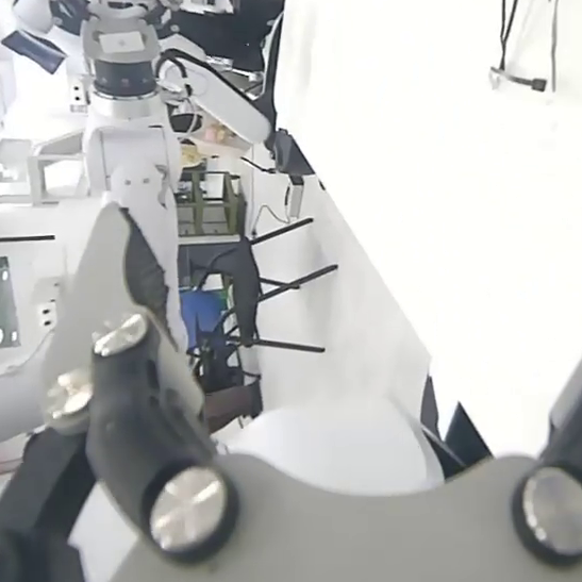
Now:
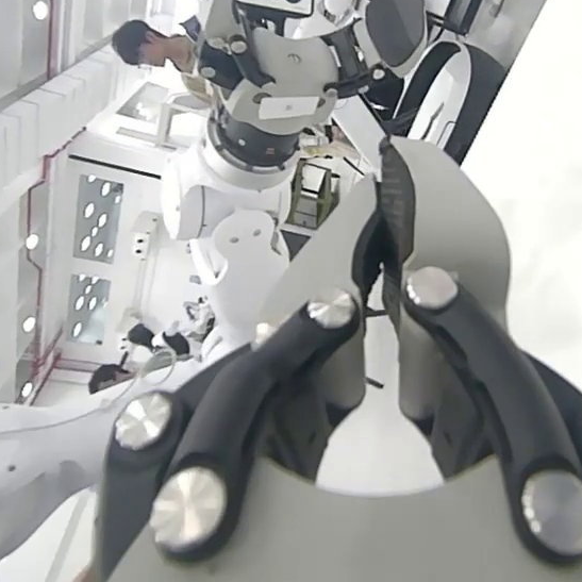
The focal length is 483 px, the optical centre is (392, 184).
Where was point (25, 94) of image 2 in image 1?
out of view
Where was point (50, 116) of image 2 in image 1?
out of view
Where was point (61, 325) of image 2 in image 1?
out of view
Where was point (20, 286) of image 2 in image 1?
out of view
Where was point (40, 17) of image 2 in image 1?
out of view
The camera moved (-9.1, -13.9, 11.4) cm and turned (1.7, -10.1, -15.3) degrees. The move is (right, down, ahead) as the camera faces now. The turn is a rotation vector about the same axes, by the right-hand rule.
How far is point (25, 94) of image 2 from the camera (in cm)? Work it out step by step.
Match in image 1: out of view, so can't triangulate
Depth ≈ 482.8 cm
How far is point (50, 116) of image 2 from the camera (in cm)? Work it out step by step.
Match in image 1: out of view, so can't triangulate
Depth ≈ 487.0 cm
